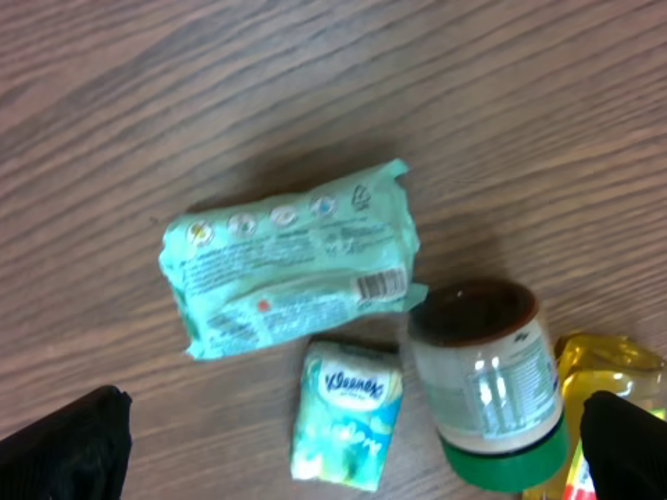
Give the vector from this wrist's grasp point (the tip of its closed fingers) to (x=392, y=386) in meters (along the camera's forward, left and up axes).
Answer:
(0.137, -0.024, -0.036)

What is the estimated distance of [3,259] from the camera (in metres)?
0.24

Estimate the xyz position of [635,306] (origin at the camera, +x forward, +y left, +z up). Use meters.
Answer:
(0.254, -0.180, -0.034)

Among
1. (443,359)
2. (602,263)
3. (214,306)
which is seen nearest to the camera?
(443,359)

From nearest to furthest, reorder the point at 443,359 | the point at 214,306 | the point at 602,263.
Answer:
the point at 443,359, the point at 214,306, the point at 602,263

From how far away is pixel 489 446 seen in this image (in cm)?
20.1

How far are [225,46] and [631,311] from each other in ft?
0.87

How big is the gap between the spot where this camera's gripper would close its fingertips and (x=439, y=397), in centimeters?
12.4

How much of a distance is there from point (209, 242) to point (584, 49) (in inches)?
8.09

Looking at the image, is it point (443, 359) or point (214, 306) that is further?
point (214, 306)

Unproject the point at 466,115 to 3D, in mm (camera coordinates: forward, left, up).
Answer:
(223, -67, 68)

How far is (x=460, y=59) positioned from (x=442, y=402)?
0.541 feet

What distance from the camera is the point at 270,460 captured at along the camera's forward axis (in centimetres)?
27.7

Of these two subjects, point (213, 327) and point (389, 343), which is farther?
point (389, 343)

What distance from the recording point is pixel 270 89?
218 mm

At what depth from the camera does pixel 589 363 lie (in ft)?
0.78

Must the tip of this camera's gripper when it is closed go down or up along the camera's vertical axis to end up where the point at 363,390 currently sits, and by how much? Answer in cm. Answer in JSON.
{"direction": "down", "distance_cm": 3.8}

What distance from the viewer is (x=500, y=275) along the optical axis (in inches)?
9.71

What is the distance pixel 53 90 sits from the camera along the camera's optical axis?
0.22 meters

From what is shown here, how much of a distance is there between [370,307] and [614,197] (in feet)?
0.48

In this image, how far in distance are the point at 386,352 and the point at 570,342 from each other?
10.7 centimetres

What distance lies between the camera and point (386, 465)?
0.919 ft

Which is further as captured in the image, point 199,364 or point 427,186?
point 199,364

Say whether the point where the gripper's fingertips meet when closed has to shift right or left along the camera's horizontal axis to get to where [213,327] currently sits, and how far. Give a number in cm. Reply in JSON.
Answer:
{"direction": "left", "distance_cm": 6.4}

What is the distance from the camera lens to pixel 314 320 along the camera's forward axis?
0.23m

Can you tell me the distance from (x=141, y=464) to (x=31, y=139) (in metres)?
0.19

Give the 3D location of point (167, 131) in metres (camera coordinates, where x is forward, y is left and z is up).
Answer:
(0.223, 0.080, 0.057)
